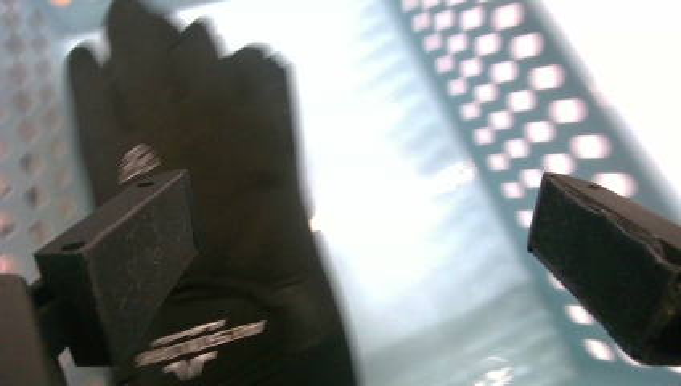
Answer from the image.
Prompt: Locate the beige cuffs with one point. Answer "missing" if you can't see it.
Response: missing

Prompt: Where in the image do you see a black glove, and how far from the camera (in m)? Answer "missing" if you can't see it.
Response: (217, 201), 0.136 m

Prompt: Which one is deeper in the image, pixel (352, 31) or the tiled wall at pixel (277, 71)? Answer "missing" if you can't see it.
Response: missing

